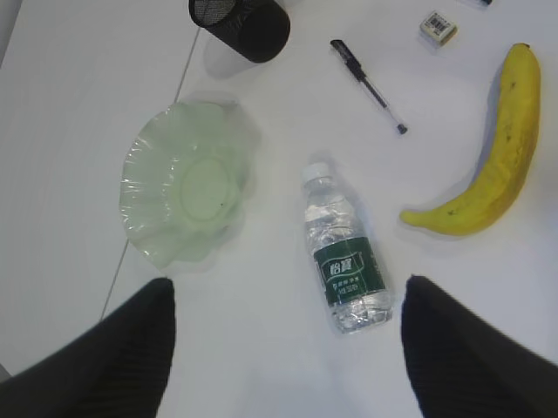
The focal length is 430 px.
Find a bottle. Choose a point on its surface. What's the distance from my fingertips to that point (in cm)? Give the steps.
Where the fingertips would meet: at (289, 320), depth ≈ 12.0 cm
Bottle: at (357, 295), depth ≈ 40.7 cm
Forward = object depth - fingertip depth = 40.7 - 12.0 = 28.7 cm
Right of the fingertips ≈ 7.2 cm
Down from the fingertips ≈ 6.1 cm
Total distance = √(forward² + right² + down²) = √(28.7² + 7.2² + 6.1²) = 30.2 cm
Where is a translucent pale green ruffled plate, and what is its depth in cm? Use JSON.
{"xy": [185, 174], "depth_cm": 62.0}
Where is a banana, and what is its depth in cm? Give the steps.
Position in the image: (473, 211)
Edge pixels: (440, 233), (540, 84)
Size in pixels = √((540 - 440)² + (233 - 84)²) = 179 px
Real size ≈ 15.6 cm
Distance = focal length · real size / size in pixels = 430 · 15.6 / 179 = 37.5 cm
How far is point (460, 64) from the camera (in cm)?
44.1
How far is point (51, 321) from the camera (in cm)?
74.1
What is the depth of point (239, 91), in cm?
59.2
